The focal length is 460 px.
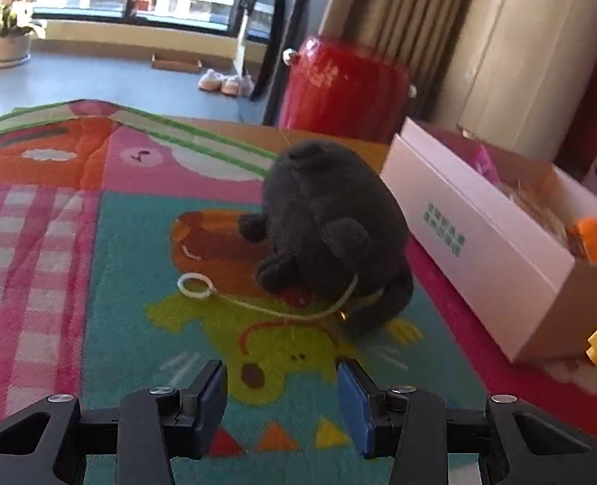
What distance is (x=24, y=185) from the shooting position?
0.245 m

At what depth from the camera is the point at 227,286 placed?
229mm

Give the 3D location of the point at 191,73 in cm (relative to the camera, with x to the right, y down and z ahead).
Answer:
(-57.3, -92.6, 235.4)

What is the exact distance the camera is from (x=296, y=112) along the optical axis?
3.148 feet

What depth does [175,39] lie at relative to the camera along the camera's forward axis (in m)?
2.450

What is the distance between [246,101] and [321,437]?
5.993 feet

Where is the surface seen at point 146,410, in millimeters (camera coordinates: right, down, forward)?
(-32, 35, 89)

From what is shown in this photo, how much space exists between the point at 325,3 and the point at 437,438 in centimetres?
113.7

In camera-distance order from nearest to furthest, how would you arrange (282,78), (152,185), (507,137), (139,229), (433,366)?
(433,366) → (139,229) → (152,185) → (507,137) → (282,78)

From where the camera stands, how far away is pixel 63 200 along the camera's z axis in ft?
0.805

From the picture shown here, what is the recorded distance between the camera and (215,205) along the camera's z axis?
286 millimetres

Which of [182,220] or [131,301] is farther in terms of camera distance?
[182,220]

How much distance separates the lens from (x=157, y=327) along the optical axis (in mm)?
193

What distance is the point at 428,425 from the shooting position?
85 mm

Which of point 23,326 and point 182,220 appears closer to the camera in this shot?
point 23,326

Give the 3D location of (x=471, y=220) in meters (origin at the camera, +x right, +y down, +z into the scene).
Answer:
(0.105, -0.014, 0.267)

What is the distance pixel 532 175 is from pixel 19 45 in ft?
8.067

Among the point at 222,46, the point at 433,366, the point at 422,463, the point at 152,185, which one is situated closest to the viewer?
the point at 422,463

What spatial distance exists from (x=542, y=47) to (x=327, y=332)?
90.8 cm

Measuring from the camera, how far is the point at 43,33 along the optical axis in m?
2.030

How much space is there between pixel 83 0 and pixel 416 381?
9.516 ft

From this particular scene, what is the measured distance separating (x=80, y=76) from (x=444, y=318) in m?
2.249

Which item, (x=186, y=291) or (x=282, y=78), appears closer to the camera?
(x=186, y=291)
